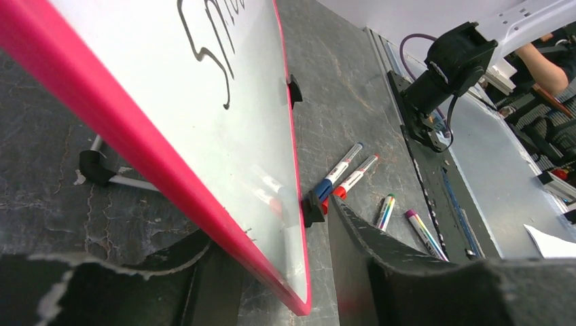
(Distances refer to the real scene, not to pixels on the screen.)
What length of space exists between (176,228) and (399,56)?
2.385ft

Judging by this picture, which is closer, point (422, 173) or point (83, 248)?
point (83, 248)

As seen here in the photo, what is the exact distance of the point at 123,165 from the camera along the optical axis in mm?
199

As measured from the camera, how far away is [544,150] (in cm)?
268.6

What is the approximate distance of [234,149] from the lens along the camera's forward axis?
98mm

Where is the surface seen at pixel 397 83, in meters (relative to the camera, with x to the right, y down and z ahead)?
(0.205, -0.159, 0.575)

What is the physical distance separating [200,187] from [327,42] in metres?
0.53

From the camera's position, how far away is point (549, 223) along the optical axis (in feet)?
1.92

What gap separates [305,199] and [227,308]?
0.14 m

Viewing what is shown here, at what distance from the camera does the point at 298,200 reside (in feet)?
0.74

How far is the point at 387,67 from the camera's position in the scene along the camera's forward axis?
0.64 meters

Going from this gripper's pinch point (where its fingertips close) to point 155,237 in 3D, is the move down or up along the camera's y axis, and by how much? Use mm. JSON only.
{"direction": "down", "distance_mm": 27}

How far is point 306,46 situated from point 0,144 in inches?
15.88

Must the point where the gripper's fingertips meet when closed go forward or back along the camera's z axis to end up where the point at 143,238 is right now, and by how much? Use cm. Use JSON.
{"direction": "forward", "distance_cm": 2.9}

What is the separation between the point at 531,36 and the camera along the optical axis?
44.4 cm

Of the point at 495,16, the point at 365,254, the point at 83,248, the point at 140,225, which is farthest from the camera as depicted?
the point at 495,16

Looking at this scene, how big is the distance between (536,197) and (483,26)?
422 millimetres

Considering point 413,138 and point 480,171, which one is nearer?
point 413,138

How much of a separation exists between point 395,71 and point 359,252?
0.64m

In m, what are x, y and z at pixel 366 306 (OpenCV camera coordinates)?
(0.018, 0.036, 0.073)

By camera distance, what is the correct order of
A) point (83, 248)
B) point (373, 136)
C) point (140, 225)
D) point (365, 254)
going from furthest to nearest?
point (373, 136), point (140, 225), point (83, 248), point (365, 254)

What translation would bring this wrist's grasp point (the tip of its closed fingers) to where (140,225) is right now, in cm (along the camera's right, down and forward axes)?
(-9.3, 2.0, 3.2)

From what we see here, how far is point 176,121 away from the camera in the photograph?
0.204 ft

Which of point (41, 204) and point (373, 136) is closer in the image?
point (41, 204)

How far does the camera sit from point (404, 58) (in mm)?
753

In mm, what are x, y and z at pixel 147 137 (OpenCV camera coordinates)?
(-26, -5, 51)

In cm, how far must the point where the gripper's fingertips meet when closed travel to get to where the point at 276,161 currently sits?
3.0
